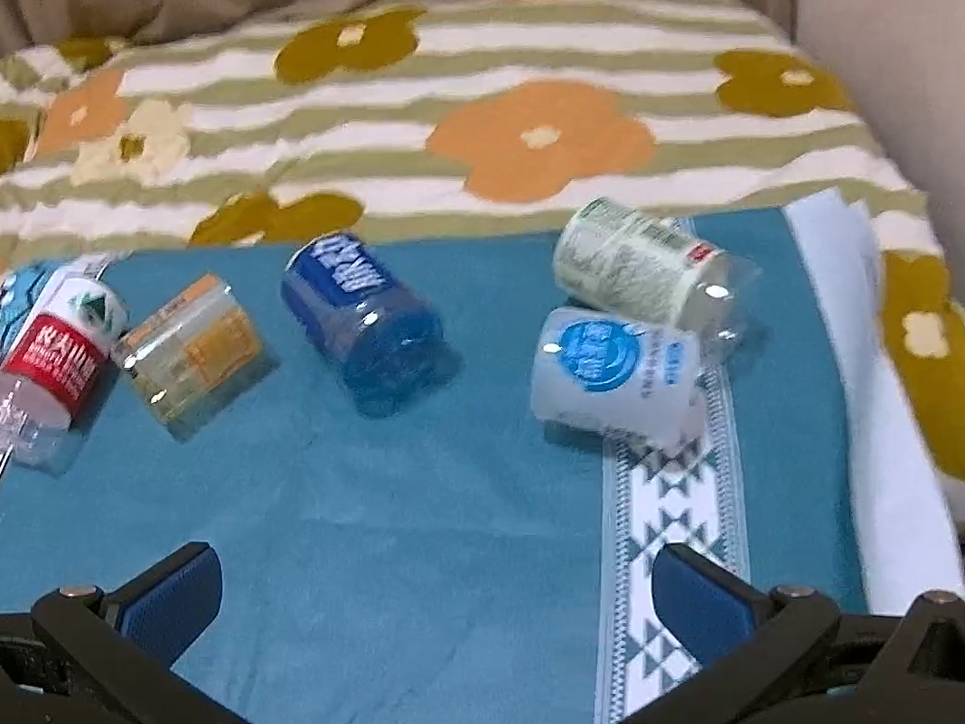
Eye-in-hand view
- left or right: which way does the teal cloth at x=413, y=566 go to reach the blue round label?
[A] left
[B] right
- [B] right
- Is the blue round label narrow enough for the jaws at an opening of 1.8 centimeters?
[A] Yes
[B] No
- [B] No
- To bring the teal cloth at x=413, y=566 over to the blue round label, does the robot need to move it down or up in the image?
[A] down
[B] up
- [B] up
